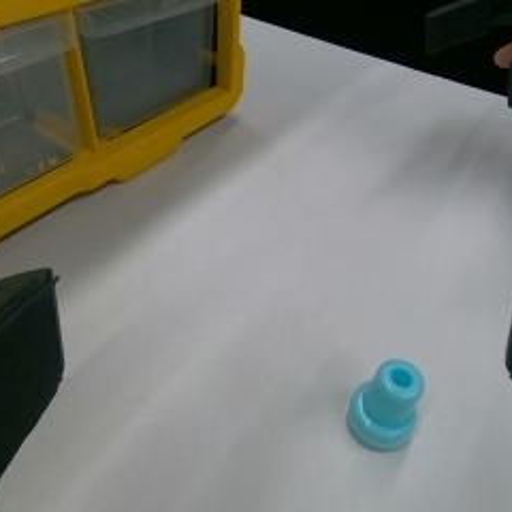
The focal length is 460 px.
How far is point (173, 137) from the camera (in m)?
0.320
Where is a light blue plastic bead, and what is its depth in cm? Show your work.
Pixel: (382, 400)
Opposite edges: (353, 396), (413, 411)
Apparent span = √((413 − 353)² + (411 − 396)²) = 62 px
True span ≈ 2.4 cm
Depth = focal length × true span / apparent span = 460 × 2.4 / 62 = 17.8 cm
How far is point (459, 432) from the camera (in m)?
0.194
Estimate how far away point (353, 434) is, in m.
0.190
